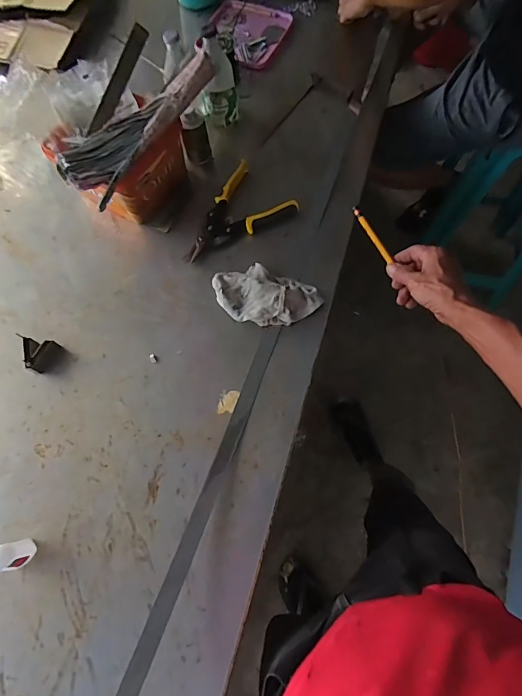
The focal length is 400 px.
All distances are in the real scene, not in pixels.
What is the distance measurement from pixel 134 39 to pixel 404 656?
903mm

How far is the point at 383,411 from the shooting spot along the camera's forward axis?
144.5cm

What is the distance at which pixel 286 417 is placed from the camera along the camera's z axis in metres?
0.629

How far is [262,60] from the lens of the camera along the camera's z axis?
0.902 m

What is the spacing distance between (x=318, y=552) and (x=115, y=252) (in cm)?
109.4

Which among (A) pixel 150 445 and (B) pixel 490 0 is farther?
(B) pixel 490 0

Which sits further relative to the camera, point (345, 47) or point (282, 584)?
point (282, 584)

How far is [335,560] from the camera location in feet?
4.178

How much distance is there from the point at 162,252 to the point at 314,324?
0.314 m

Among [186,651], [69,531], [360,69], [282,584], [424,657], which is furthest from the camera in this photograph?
[282,584]

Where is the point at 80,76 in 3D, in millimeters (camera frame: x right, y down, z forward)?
(-304, -457, 668)

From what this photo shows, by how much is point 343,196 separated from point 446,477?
1.023 m

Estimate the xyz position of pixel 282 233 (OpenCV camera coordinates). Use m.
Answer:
(0.041, -0.215, 0.748)

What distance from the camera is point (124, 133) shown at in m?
0.660

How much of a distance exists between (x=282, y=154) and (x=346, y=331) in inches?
32.68

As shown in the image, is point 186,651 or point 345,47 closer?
point 186,651

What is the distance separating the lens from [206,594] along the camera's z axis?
55.3 cm

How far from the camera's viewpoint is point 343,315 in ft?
4.995

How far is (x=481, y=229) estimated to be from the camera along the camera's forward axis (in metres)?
1.595

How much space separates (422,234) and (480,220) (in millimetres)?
408

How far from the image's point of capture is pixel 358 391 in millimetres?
1493

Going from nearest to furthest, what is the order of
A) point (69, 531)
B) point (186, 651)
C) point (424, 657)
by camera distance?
point (424, 657) → point (186, 651) → point (69, 531)

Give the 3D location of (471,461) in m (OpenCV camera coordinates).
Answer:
(0.700, 0.377, 1.320)
